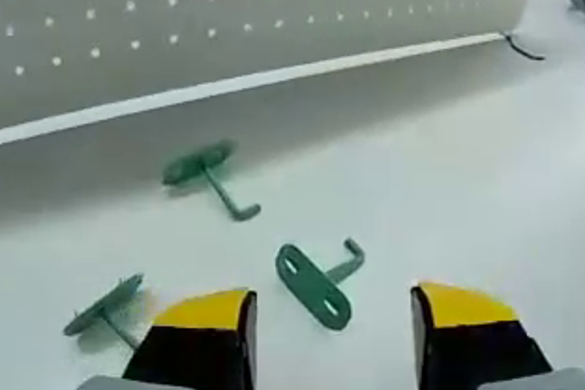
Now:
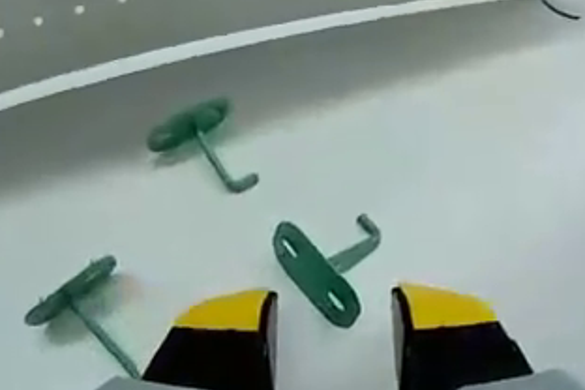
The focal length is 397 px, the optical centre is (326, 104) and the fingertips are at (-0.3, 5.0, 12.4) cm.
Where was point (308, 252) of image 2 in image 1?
[307, 268]
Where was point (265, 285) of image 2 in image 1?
[247, 287]
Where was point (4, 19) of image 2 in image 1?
[23, 57]
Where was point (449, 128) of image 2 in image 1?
[423, 164]
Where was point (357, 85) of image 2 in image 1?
[345, 126]
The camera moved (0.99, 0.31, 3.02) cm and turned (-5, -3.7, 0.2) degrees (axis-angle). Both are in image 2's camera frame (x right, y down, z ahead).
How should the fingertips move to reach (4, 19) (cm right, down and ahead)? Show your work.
Same point in image 1: (23, 57)
Lens distortion: too large to triangulate
Depth ~ 16.0 cm
Right of the camera ~ -17.6 cm
Down from the camera ~ -4.7 cm
From the fingertips = (right, down, depth) - fingertips = (-17.6, -4.7, 16.0) - (-0.3, 5.0, 12.4) = (-17.3, -9.7, 3.6) cm
Between the fingers? no
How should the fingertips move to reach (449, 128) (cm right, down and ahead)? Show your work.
Same point in image 1: (423, 164)
Lens distortion: small
Corrected for the turn = (423, 164) rotated by (5, 3.7, -0.2) degrees = (450, 129)
Disparity in x = 450 - 449 = 1 px, too small to triangulate
Depth ~ 21.4 cm
Right of the camera ~ 6.8 cm
Down from the camera ~ 1.3 cm
From the fingertips = (right, down, depth) - fingertips = (6.8, 1.3, 21.4) - (-0.3, 5.0, 12.4) = (7.1, -3.7, 9.0) cm
Between the fingers? no
